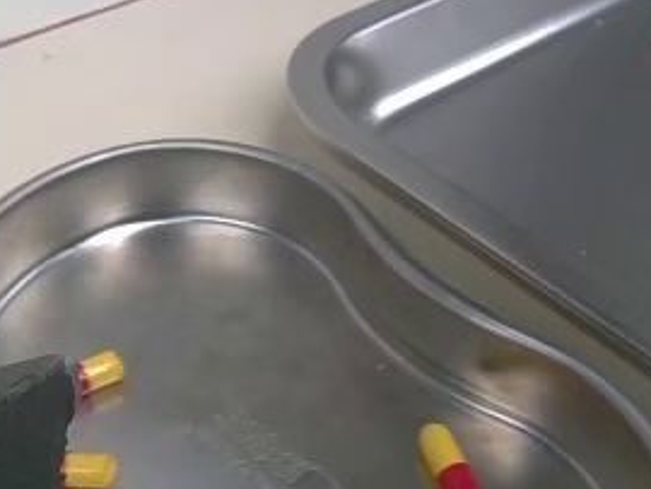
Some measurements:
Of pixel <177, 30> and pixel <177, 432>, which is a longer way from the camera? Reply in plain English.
Depth comparison of pixel <177, 30> and pixel <177, 432>: the farther is pixel <177, 30>.
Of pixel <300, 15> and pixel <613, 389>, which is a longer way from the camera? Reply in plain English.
Depth comparison of pixel <300, 15> and pixel <613, 389>: the farther is pixel <300, 15>.
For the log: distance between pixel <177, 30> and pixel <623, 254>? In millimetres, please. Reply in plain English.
Straight-line distance, pixel <177, 30> to pixel <623, 254>: 172 millimeters.
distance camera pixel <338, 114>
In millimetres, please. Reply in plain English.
Relative to the camera, pixel <338, 114> sits at a depth of 262 millimeters.
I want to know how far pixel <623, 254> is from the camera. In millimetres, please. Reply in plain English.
The range from the camera to pixel <623, 254> is 256 millimeters.
